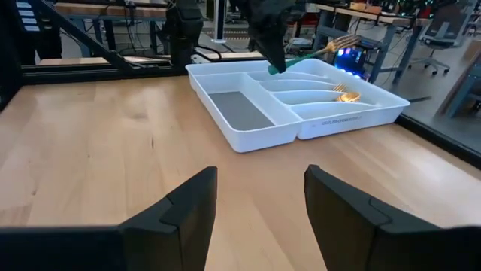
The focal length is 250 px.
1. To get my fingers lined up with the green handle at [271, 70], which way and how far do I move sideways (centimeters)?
Maybe 5.3 cm right.
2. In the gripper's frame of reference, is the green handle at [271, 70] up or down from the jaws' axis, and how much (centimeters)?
Looks like 0.4 cm up.
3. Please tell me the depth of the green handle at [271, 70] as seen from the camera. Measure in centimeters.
About 48.6 cm.
